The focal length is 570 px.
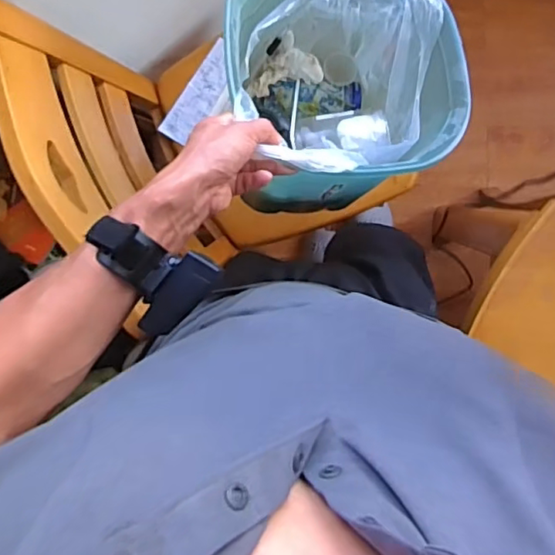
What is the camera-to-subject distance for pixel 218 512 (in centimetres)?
24.4

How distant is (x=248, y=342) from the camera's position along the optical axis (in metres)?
0.470

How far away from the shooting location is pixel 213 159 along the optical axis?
1.553ft

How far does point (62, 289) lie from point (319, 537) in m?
0.270

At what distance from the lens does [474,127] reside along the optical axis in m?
1.424

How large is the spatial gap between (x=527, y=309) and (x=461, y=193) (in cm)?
78.2

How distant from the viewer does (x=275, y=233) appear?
1126mm

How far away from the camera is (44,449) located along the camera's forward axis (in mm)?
323

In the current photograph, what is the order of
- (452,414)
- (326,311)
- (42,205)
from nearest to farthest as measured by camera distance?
1. (452,414)
2. (326,311)
3. (42,205)

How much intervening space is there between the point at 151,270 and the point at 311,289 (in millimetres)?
158

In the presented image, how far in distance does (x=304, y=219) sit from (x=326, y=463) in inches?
32.58

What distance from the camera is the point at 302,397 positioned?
1.256 ft

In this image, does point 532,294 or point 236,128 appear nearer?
point 236,128

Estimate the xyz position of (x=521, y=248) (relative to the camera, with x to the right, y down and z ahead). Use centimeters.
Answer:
(32.9, -3.7, 72.6)

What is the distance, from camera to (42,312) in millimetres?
437

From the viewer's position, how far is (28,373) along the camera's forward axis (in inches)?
17.20

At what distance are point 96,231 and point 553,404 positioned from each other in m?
0.343

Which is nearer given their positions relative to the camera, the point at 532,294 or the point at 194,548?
the point at 194,548

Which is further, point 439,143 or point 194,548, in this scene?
point 439,143

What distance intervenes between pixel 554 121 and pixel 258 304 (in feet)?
3.787

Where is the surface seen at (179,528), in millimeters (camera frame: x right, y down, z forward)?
(-32, 87, 234)

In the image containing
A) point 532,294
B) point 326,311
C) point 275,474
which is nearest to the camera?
point 275,474

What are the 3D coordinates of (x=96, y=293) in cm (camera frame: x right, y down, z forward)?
(-12.7, 0.7, 45.6)
